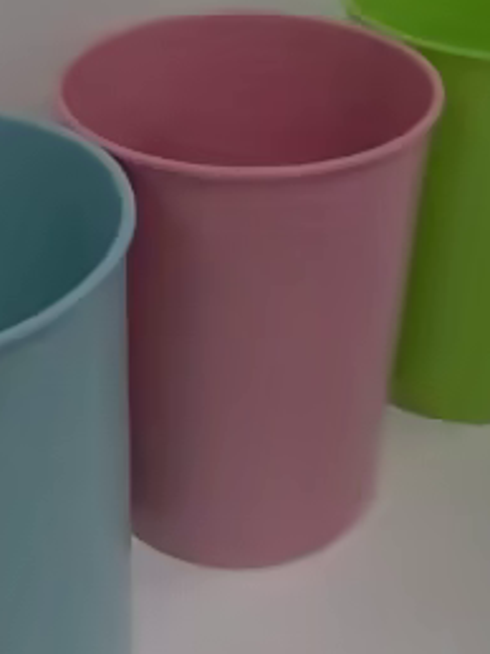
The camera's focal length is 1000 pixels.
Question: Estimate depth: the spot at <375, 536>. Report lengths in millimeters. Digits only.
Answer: 514

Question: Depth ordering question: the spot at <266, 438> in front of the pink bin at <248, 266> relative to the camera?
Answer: No

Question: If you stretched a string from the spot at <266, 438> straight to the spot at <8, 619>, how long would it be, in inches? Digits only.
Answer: 5.5

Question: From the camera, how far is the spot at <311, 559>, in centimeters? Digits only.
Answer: 50.1

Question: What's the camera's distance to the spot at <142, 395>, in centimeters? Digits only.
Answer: 44.1

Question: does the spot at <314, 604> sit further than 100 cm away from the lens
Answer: No

